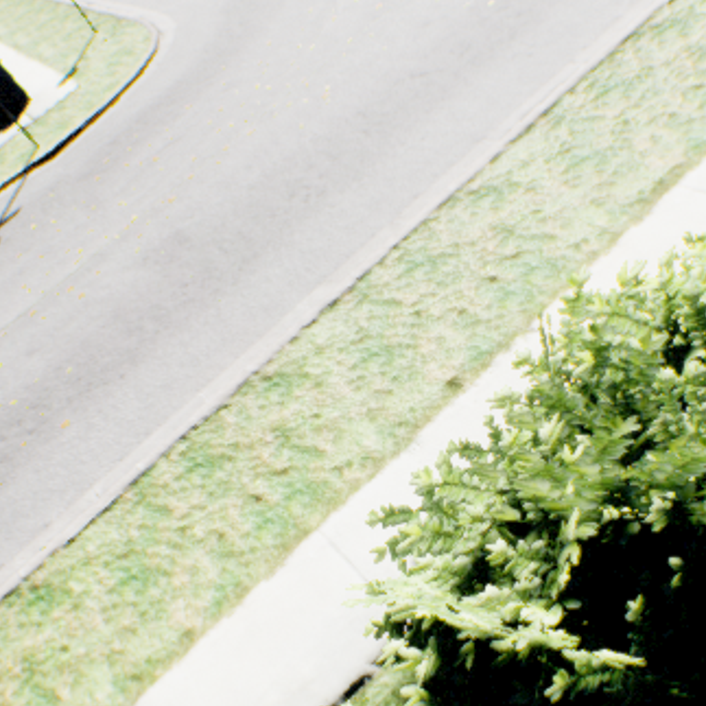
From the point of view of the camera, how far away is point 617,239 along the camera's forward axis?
18.5 feet

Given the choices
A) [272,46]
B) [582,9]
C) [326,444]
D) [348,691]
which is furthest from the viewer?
[272,46]

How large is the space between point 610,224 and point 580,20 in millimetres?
3810

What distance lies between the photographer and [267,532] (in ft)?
17.3

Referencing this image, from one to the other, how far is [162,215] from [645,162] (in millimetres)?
6354

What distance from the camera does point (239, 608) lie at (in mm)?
4916

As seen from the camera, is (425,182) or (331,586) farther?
(425,182)

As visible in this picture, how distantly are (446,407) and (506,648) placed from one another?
2620 millimetres

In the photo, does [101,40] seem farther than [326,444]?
Yes

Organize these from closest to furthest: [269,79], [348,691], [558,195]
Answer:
1. [348,691]
2. [558,195]
3. [269,79]

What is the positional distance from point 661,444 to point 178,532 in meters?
3.96

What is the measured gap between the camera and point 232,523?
5488 millimetres

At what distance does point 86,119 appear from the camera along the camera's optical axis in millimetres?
13758

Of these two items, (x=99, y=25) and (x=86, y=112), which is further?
(x=99, y=25)

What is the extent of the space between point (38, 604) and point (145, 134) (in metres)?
8.45

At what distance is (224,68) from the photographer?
12.5 m

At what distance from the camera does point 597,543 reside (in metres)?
3.12

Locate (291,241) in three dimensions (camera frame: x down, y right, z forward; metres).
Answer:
(-1.17, -0.63, 8.07)

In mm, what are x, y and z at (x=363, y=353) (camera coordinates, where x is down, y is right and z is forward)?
(42, 123, 6121)

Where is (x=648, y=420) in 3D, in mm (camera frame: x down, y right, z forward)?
(347, 1463, 3316)

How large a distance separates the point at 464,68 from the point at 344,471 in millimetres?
5754

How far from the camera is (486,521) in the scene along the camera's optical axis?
3.28m

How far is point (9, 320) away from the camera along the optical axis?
9.93 metres
